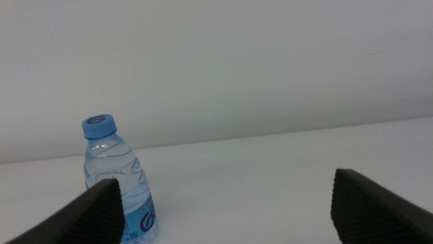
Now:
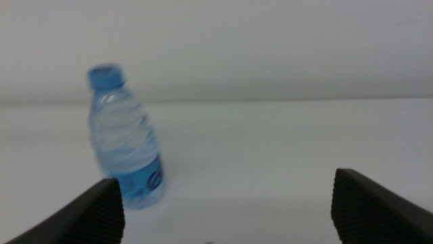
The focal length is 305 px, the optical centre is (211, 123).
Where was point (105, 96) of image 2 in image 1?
[98, 144]
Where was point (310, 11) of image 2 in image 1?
[285, 55]
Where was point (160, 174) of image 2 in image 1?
[152, 215]
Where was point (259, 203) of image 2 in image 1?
[249, 238]
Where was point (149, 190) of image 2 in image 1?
[142, 232]
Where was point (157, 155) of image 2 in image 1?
[149, 197]
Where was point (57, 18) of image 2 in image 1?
[52, 74]
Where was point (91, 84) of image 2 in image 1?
[85, 134]
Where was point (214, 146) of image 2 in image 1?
[204, 185]
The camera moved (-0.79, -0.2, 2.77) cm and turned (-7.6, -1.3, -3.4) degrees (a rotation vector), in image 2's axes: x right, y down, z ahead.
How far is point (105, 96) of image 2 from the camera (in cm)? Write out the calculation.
In image 1: (98, 144)
Lens distortion: small
Without the rotation = (98, 144) rotated by (7.6, 1.3, 3.4) degrees = (106, 97)
Disparity in x = 106 - 105 = 1 px, too small to triangulate
Depth by eye ≈ 30.0 cm
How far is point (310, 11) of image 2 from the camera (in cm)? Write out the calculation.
In image 1: (285, 55)
Lens distortion: small
Without the rotation = (285, 55) rotated by (7.6, 1.3, 3.4) degrees = (301, 15)
Disparity in x = 301 - 310 = -9 px, too small to triangulate
Depth by eye ≈ 55.5 cm
